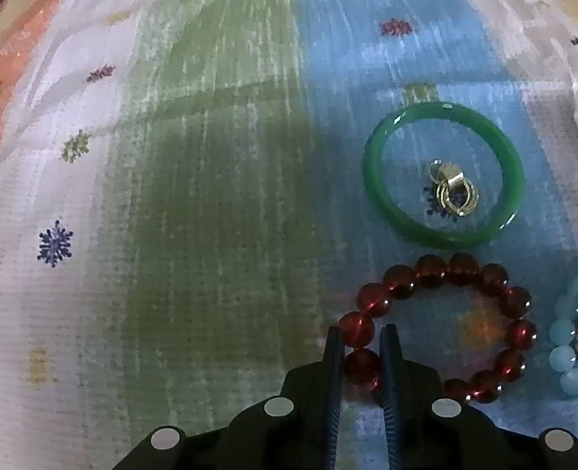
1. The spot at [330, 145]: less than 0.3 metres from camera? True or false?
true
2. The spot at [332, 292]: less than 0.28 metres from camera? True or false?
true
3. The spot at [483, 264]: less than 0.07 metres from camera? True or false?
false
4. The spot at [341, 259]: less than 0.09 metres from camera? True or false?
false
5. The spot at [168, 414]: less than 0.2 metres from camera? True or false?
true
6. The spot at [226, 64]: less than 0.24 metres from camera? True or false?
true
